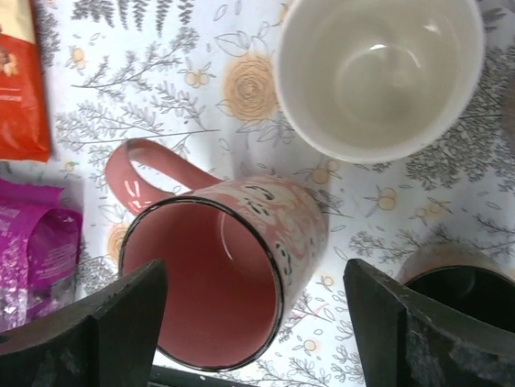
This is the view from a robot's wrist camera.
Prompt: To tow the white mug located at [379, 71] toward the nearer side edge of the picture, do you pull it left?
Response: no

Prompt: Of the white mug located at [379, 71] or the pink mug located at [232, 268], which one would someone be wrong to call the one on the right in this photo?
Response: the pink mug

